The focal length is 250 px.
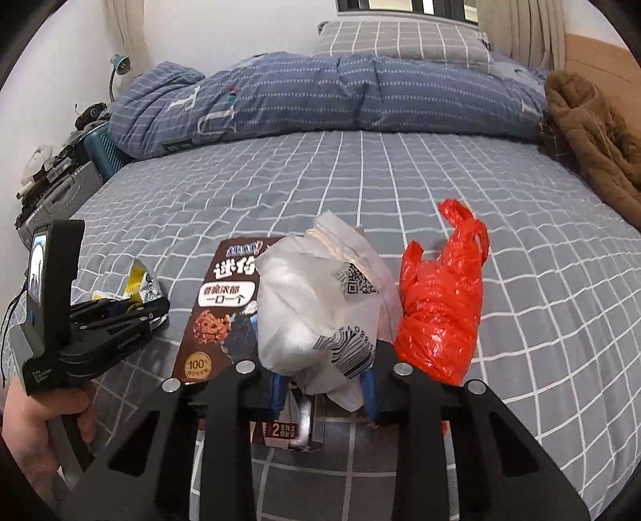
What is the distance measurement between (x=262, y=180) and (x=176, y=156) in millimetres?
523

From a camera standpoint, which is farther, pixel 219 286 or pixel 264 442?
pixel 219 286

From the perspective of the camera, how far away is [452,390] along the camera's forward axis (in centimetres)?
6.9

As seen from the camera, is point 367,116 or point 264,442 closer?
point 264,442

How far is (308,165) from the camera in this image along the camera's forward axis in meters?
0.435

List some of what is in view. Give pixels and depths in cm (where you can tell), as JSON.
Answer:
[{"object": "dark brown cookie box", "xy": [218, 309], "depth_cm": 14.8}, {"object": "red plastic bag", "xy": [441, 301], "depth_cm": 12.8}, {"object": "grey checked pillow", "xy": [401, 40]}, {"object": "white plastic bag", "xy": [321, 305], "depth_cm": 8.2}, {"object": "brown garment", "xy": [593, 136]}, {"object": "wrapper", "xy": [142, 281], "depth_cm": 21.8}]

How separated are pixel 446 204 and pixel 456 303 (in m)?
0.099

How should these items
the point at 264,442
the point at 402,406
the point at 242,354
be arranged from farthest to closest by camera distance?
the point at 242,354, the point at 264,442, the point at 402,406

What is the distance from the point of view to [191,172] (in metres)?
0.513

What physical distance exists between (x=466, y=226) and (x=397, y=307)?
0.092 meters

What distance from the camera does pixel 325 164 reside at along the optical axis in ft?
1.426

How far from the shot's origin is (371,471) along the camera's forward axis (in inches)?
4.07

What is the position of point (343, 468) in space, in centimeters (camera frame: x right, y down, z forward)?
(1.0, 12.1, 10.7)

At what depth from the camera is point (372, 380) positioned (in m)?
0.075

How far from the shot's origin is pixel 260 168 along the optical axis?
0.450m

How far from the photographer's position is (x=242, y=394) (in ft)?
0.220

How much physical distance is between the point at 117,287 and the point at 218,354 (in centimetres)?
23.5

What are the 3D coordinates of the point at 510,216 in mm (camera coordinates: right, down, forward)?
(249, -61, 263)
